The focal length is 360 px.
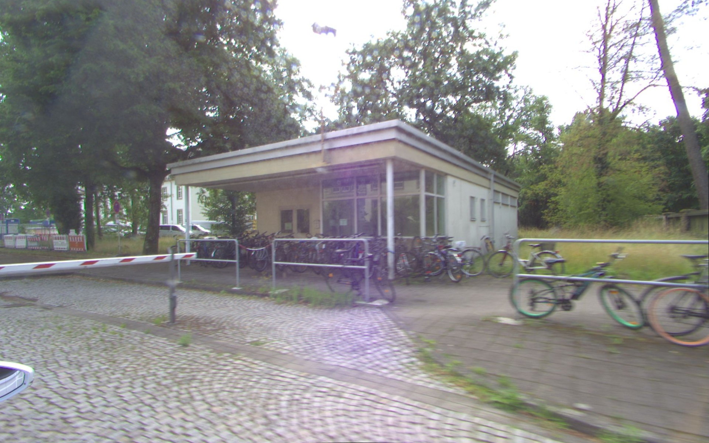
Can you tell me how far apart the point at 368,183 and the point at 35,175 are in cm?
2228

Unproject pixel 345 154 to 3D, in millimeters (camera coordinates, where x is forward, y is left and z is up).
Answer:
(9703, 264, 1899)

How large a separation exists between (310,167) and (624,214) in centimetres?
2110

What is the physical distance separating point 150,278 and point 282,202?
681cm

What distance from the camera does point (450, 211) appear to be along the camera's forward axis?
12.4 m

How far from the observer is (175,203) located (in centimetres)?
5898

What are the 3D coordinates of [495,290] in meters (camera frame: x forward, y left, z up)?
(7.72, -2.99, -1.28)

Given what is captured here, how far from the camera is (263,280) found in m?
9.84

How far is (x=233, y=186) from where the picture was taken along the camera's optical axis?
14829 millimetres

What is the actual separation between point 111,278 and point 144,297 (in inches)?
170

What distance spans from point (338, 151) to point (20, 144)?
14988 mm

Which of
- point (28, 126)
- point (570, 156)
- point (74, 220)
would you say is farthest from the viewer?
point (74, 220)

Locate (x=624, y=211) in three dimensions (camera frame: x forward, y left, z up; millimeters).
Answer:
(21971, -16335, 987)

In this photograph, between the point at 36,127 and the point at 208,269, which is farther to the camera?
the point at 36,127

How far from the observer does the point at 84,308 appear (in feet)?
25.5

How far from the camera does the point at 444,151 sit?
11479mm

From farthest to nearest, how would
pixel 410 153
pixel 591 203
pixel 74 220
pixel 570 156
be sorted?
1. pixel 74 220
2. pixel 570 156
3. pixel 591 203
4. pixel 410 153

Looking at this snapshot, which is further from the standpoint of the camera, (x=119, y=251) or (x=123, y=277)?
(x=119, y=251)

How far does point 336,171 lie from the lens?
10.6m

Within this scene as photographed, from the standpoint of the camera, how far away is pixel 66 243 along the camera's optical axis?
2456cm

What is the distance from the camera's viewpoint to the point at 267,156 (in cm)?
1121

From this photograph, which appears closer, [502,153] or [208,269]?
[208,269]

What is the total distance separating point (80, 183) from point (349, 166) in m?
28.3
